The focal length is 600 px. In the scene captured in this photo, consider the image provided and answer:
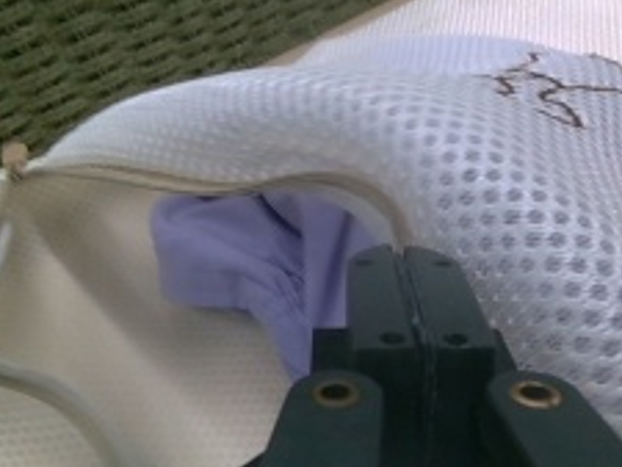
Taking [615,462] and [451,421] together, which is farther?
[451,421]

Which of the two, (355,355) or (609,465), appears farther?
(355,355)

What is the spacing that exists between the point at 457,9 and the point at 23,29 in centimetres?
23.4

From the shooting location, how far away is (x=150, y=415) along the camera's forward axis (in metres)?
0.197

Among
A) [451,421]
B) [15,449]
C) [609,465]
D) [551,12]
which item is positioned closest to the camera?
[609,465]

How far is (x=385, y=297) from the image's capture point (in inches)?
3.50

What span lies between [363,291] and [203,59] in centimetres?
27.9

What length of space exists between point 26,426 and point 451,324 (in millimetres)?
174

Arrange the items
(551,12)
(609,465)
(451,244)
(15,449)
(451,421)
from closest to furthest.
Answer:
(609,465) → (451,421) → (451,244) → (15,449) → (551,12)

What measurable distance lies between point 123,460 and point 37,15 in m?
0.207

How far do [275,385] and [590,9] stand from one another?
11.27 inches

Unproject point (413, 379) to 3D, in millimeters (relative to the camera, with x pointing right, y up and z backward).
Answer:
(14, -19, -78)

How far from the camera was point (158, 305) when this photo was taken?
8.49 inches

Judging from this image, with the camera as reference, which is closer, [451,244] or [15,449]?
[451,244]

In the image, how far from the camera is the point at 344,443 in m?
0.061

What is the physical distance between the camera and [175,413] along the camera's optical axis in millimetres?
195

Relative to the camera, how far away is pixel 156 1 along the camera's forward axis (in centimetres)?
31.2

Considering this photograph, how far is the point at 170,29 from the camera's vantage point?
323mm

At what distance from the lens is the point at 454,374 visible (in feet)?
0.249

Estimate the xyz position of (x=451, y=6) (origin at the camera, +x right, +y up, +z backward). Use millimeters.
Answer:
(85, 136, -363)

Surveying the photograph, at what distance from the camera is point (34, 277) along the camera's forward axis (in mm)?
231

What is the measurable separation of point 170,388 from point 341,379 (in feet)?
0.466

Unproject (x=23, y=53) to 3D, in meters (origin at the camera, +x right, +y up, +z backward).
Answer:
(-0.133, 0.083, -0.290)
